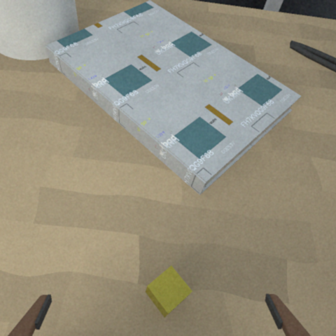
depth check: the surface at (234, 85) vs the block at pixel (168, 291), which is farther surface at (234, 85)
Camera distance of the book at pixel (173, 89)? (in cm) 24.4
Determine whether the surface at (62, 59) or the surface at (268, 51) is closer to the camera. surface at (62, 59)
Let me know the depth of the surface at (273, 31). (in cm) 34.1
Checking: how far is the surface at (165, 25) from my camera right now? (in cm) 29.3
